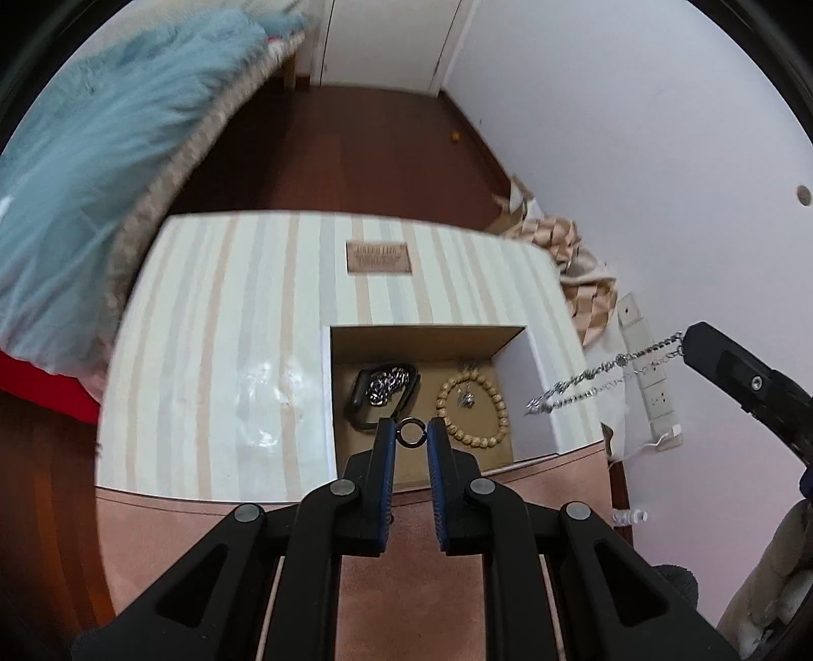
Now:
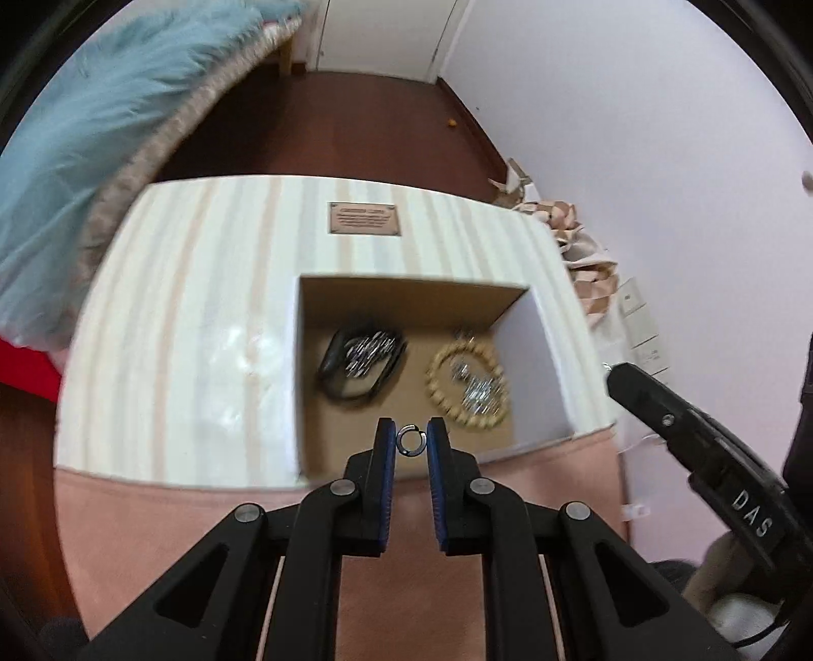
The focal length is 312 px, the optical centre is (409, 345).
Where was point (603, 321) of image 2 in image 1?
[603, 335]
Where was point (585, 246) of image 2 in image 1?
[585, 262]
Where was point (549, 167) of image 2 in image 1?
[550, 183]
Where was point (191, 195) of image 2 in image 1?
[216, 232]
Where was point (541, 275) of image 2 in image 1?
[539, 305]
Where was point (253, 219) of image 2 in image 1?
[277, 259]
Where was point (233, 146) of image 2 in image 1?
[241, 164]
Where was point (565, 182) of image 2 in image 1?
[566, 198]
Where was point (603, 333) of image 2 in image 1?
[603, 346]
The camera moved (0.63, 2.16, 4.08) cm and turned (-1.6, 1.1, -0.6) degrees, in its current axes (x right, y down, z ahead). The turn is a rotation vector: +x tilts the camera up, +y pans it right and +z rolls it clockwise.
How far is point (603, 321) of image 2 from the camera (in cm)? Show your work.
In image 1: (603, 335)
Lens distortion: too large to triangulate
Depth by eye ≈ 71.5 cm
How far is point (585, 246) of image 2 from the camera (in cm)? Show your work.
In image 1: (585, 262)
Lens distortion: too large to triangulate
Depth by eye ≈ 76.2 cm
